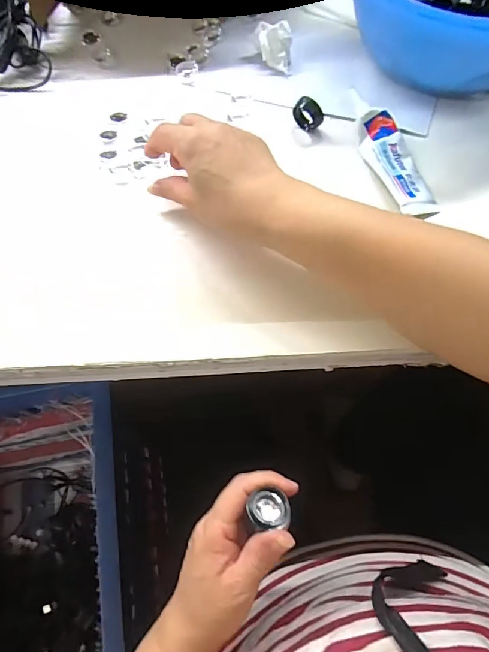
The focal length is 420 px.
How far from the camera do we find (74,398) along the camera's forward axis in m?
0.581

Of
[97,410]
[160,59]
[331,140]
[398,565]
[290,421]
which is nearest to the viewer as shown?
[398,565]

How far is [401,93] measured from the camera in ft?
1.318

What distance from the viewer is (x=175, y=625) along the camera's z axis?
0.270m

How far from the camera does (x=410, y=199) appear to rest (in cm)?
33.7

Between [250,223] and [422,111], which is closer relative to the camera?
[250,223]

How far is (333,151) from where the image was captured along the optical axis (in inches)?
14.93

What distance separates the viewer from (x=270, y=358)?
0.302 metres

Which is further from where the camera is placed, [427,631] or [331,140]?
[331,140]

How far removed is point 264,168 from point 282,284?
81 mm

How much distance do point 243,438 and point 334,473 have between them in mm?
195

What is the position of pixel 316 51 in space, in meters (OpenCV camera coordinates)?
(0.074, -0.281, 0.426)

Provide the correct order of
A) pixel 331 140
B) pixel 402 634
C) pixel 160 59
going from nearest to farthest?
pixel 402 634
pixel 331 140
pixel 160 59

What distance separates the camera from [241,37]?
440 millimetres

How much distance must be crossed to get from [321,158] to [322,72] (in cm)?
10.7

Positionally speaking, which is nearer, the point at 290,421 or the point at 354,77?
the point at 354,77

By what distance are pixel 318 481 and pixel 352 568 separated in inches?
19.20

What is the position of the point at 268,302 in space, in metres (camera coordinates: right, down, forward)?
(0.017, -0.017, 0.300)

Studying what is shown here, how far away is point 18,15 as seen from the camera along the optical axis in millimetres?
424

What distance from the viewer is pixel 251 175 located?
0.916 ft

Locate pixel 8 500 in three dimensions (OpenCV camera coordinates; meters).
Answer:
(-0.530, 0.392, 0.934)

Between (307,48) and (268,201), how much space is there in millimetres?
261

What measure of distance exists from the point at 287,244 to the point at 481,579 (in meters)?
0.333
